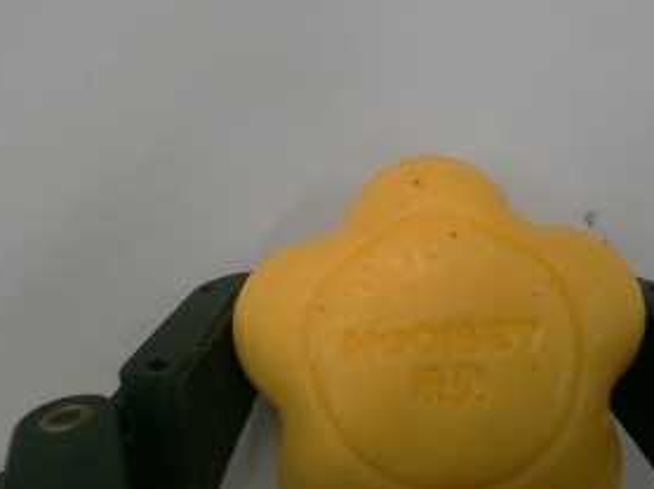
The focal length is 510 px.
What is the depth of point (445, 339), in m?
0.064
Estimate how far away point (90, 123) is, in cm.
12.2
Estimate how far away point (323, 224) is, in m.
0.114
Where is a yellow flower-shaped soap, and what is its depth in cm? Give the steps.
Position in the image: (438, 327)
Edges: (241, 358), (631, 358)
Apparent size = 631 - 241 = 390 px
Actual size ~ 5.4 cm
Depth = focal length * actual size / apparent size = 510 * 5.4 / 390 = 7.1 cm
